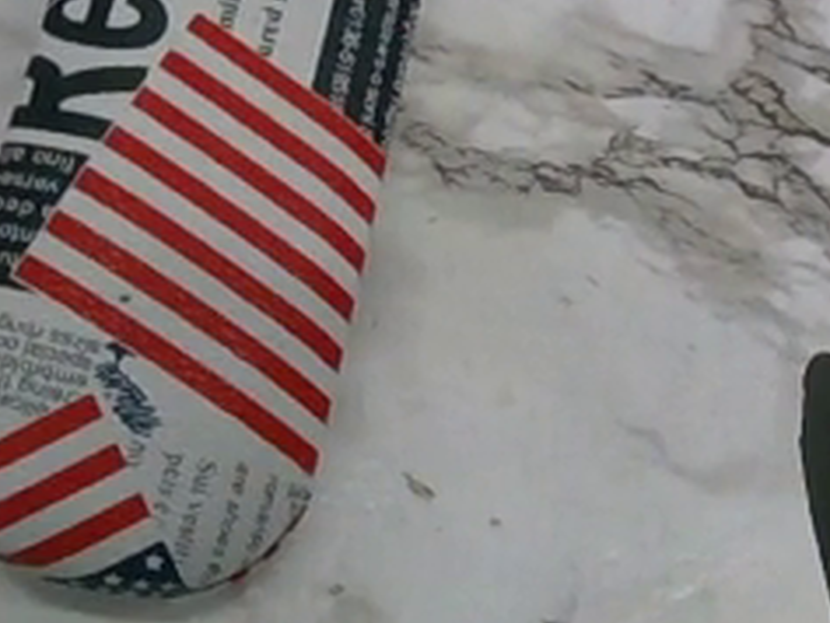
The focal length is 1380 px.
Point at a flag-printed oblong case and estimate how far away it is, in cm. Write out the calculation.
Location: (173, 236)
Edge pixels: (15, 108), (375, 198)
Apparent size = √((375 − 15)² + (198 − 108)²) = 371 px
Real size ≈ 5.8 cm
Depth = focal length × real size ÷ apparent size = 1380 × 5.8 ÷ 371 = 21.6 cm
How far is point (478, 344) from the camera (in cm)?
25.0
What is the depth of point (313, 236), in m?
0.22
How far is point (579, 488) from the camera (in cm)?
24.4
